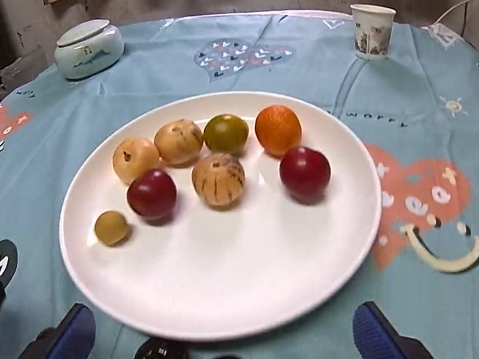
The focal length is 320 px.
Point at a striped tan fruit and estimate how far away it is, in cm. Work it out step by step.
Location: (218, 180)
Edges: (208, 155), (231, 207)
Size in pixels = √((231 − 208)² + (207 − 155)²) = 57 px
Real size ≈ 4.4 cm
Depth = focal length × real size ÷ size in pixels = 320 × 4.4 ÷ 57 = 24.7 cm
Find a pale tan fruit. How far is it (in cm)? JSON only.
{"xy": [136, 159], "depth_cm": 27.2}
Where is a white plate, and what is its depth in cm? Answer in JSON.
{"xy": [231, 288], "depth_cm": 21.4}
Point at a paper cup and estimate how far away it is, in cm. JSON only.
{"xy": [373, 30], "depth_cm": 38.6}
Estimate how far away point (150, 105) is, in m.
0.401
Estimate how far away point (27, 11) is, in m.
1.110
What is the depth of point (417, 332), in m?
0.174
